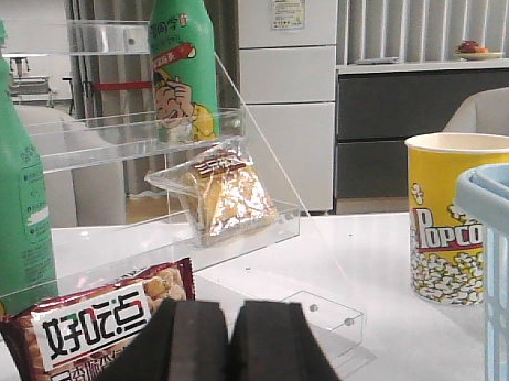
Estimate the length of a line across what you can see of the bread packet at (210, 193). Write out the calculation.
Real size ≈ 8.2 cm
Opposite edges: (195, 157), (229, 237)
Apparent size = √((229 − 195)² + (237 − 157)²) = 87 px
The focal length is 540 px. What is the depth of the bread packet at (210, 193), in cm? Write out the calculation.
Depth = focal length × real size / apparent size = 540 × 8.2 / 87 = 50.9 cm
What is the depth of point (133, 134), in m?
0.483
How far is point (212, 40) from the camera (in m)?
0.544
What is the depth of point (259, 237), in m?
0.524
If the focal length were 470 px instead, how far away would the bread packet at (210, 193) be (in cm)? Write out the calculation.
Depth = focal length × real size / apparent size = 470 × 8.2 / 87 = 44.3 cm
